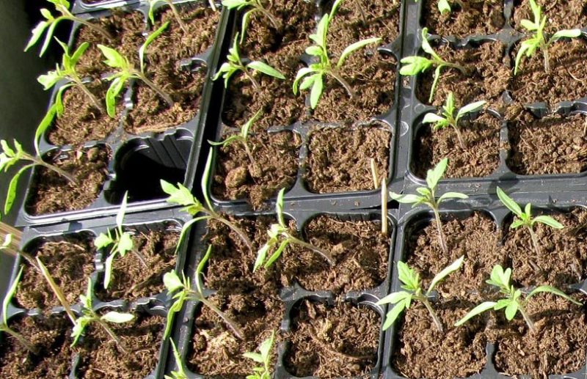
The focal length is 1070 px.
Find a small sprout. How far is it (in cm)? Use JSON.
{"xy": [511, 298], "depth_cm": 49.3}
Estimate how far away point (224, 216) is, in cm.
58.9
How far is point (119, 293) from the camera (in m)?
0.589
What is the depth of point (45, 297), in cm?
60.3
